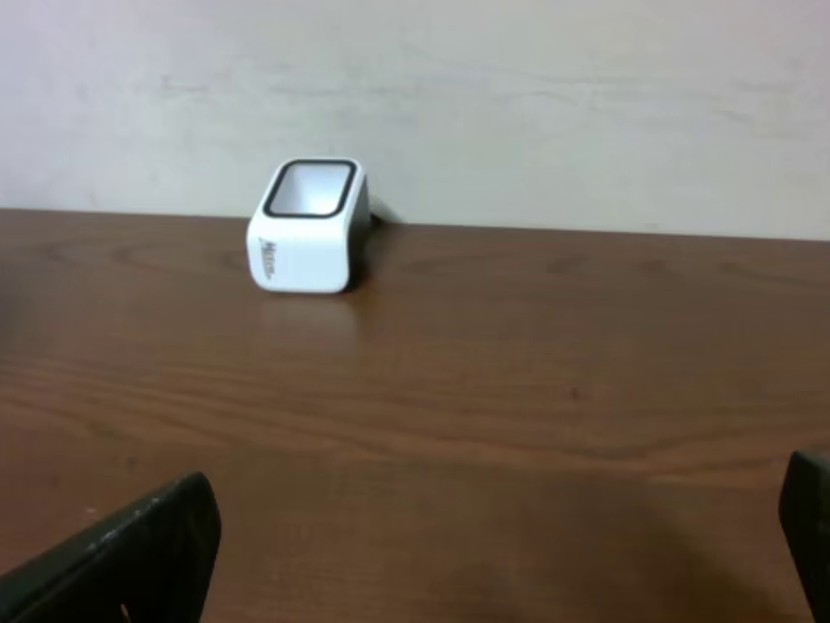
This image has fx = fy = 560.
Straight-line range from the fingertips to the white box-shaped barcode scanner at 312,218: 41.0 cm.
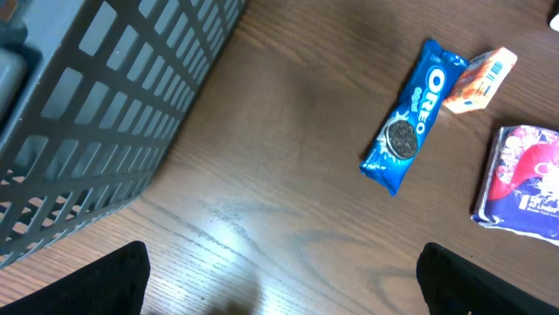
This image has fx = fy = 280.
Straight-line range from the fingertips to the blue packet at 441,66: 35.7 cm.
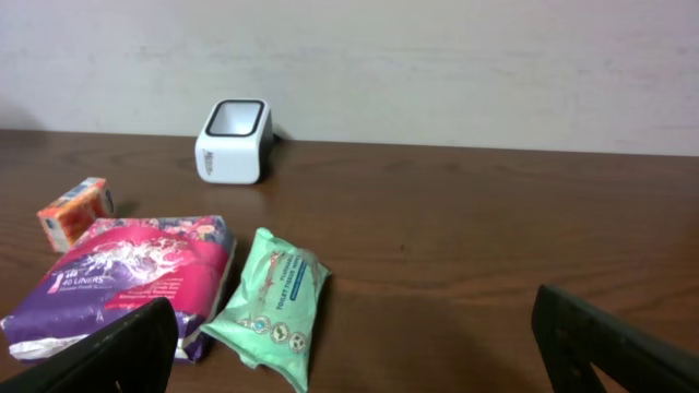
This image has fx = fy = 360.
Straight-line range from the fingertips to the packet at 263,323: 16.7 cm.
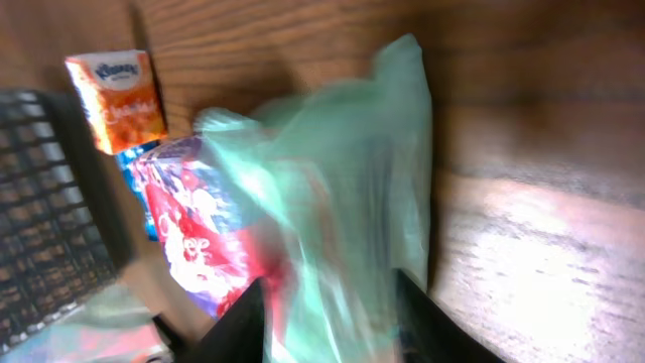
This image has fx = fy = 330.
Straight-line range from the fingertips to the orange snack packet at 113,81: 23.7 cm.
